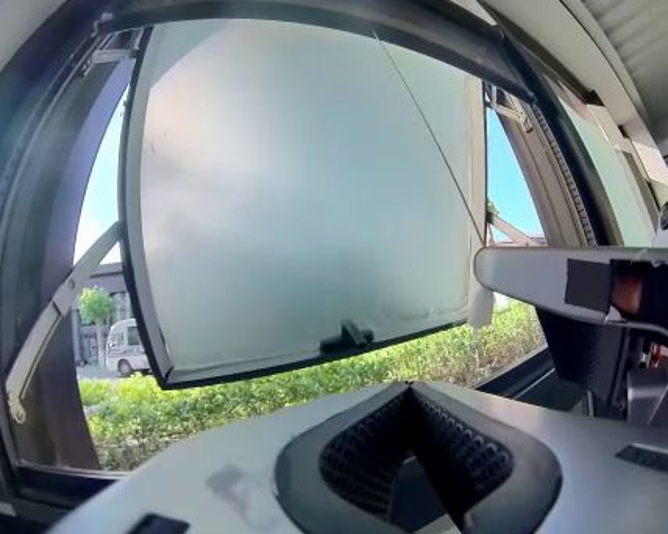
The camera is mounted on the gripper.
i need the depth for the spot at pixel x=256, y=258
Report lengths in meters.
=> 0.468 m
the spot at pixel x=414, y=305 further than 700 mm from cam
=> nope
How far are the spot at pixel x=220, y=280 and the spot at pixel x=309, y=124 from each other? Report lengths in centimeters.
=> 35.1 cm
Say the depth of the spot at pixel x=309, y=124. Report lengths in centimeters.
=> 45.0 cm
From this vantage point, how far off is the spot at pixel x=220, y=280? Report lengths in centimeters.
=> 45.9 cm
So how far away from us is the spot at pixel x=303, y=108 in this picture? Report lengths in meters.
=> 0.442 m
